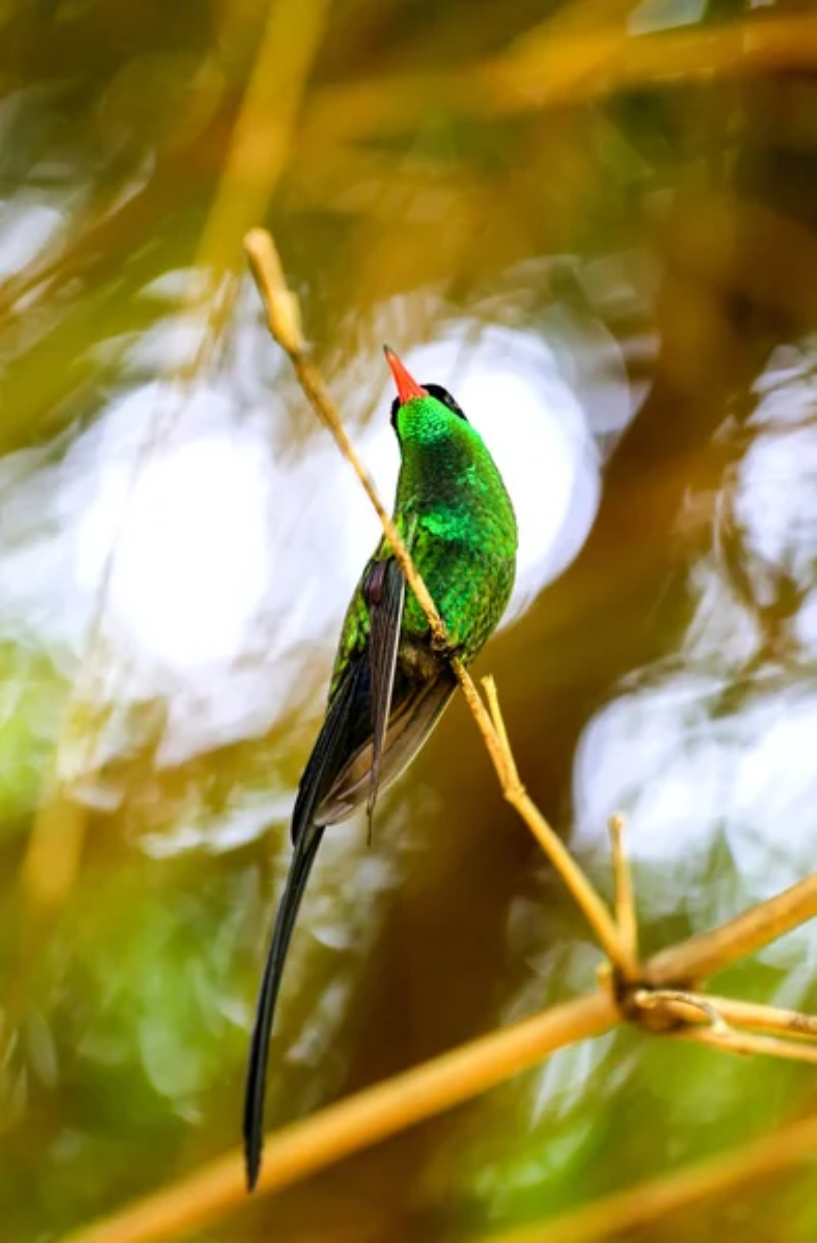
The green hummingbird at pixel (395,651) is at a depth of 497 mm.
